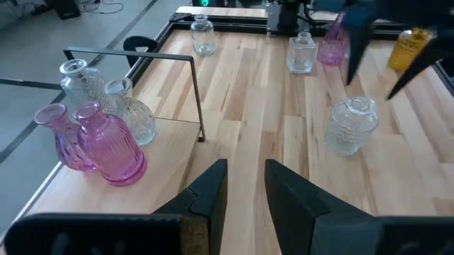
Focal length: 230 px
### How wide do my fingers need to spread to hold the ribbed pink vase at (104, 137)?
5.5 centimetres

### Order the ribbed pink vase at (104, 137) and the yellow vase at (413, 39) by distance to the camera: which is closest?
The ribbed pink vase

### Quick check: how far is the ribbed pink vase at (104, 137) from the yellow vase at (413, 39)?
66.7 centimetres

